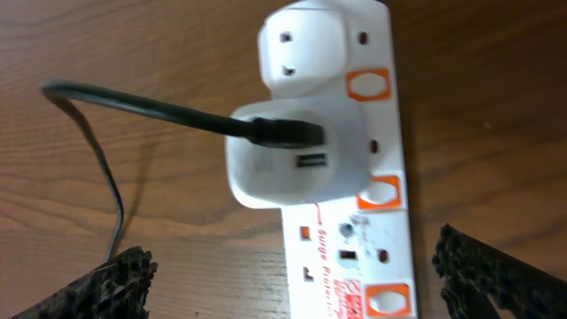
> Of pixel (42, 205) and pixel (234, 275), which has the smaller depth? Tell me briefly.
Pixel (234, 275).
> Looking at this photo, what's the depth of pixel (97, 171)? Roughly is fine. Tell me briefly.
Around 0.26m.
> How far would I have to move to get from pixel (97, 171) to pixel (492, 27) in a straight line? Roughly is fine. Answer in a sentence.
That's roughly 0.31m.
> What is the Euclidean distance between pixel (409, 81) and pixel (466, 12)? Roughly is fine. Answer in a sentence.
I'd say 0.04m.
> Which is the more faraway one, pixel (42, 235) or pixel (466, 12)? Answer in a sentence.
The farther one is pixel (42, 235).
